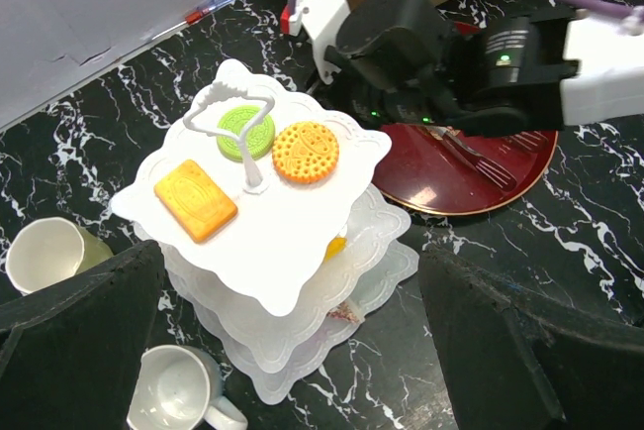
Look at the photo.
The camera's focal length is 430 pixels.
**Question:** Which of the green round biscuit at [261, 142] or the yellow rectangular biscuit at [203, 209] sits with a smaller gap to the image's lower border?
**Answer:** The yellow rectangular biscuit.

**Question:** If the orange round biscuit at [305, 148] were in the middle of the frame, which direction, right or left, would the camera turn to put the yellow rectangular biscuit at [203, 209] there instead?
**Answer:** Left.

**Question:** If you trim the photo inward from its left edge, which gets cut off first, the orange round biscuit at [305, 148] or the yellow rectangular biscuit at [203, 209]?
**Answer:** The yellow rectangular biscuit.

